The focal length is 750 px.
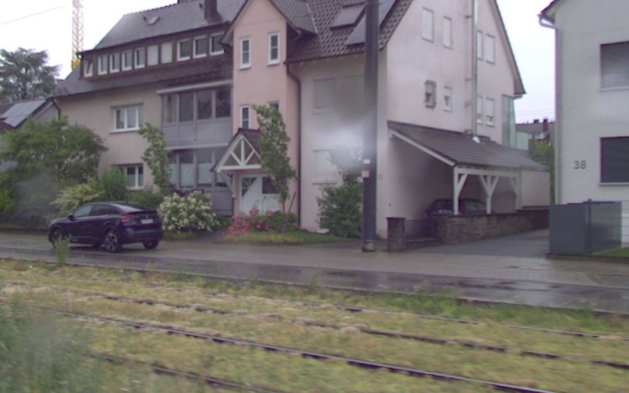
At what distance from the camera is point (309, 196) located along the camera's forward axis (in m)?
29.4

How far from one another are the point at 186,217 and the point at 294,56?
24.7 ft

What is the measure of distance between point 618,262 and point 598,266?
3.07 ft

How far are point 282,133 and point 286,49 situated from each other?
514 centimetres

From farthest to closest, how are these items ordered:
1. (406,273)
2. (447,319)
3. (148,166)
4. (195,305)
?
1. (148,166)
2. (406,273)
3. (195,305)
4. (447,319)

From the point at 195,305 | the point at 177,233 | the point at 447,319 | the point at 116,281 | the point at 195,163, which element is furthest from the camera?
the point at 195,163

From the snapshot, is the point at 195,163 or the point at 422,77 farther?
the point at 195,163

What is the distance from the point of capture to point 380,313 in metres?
10.5

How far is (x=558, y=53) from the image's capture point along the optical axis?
80.3 ft

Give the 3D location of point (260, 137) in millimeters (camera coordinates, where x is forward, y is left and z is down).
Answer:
(29838, 2182, -2286)

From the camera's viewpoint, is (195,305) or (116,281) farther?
(116,281)

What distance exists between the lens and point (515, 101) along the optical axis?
124 ft

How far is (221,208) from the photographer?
31.1 metres

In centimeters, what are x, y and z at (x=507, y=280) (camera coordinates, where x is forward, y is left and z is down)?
(1556, -383, 164)

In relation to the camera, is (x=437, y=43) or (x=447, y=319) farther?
(x=437, y=43)

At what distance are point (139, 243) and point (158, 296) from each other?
34.3ft

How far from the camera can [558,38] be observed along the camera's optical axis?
24384 mm

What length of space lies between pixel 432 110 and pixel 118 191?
44.8 ft

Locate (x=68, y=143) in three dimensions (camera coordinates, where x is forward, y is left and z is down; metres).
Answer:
(34.36, 11.59, -2.44)

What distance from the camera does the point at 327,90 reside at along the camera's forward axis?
29.0 m

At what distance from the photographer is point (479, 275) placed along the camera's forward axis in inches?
646

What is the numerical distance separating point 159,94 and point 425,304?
25.5m

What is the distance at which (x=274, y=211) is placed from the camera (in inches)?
1164
